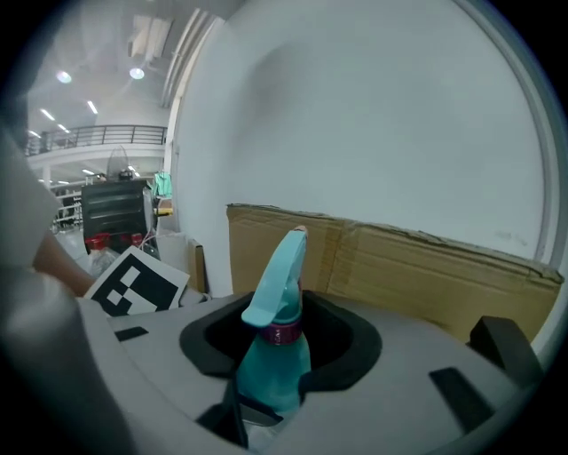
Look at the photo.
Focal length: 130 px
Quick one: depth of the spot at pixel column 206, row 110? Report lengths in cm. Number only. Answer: 49.4
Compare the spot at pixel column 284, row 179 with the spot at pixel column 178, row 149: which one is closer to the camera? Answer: spot at pixel column 284, row 179
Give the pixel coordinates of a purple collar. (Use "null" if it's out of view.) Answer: column 282, row 334
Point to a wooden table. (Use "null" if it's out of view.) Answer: null
